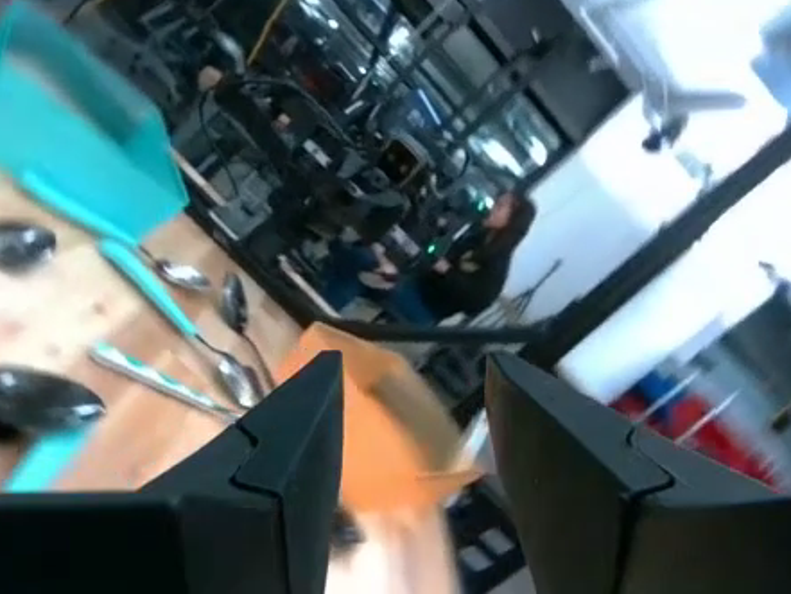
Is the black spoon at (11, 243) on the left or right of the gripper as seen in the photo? left
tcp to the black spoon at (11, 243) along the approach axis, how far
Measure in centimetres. 26.8
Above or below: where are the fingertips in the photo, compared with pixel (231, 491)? above
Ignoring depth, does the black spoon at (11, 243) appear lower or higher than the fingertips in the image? higher
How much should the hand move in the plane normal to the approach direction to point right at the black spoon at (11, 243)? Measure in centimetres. left by 24.3, then down by 5.4
